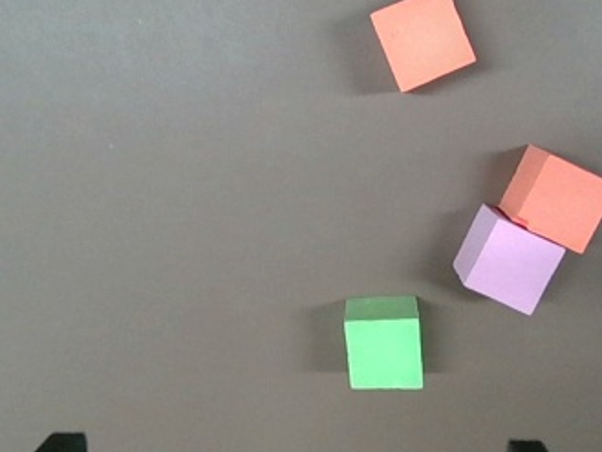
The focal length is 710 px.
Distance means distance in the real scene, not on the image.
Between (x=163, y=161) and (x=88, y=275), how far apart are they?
0.410ft

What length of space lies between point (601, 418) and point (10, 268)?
54.9 centimetres

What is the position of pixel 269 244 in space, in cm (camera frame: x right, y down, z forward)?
(-2.6, 1.6, 62.2)

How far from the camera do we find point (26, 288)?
651mm

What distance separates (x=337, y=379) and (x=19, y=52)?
0.395 metres

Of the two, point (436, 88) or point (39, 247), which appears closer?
point (436, 88)

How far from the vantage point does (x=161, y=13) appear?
1.927ft

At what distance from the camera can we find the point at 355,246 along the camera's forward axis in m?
0.616

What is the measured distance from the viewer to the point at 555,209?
0.533 meters

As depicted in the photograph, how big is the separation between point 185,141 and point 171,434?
0.897ft

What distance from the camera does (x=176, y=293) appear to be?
0.640 metres

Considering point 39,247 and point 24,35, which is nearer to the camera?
point 24,35

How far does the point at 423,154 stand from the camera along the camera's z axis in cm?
59.4

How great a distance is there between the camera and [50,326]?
0.657 metres

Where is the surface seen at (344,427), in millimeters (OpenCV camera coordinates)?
(41, 185, 654)

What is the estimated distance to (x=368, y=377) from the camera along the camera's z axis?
580 mm

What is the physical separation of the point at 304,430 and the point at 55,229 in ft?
0.944

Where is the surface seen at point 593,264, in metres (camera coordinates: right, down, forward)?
(0.254, 0.033, 0.602)

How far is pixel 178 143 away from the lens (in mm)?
610

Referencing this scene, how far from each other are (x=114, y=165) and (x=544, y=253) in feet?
1.196
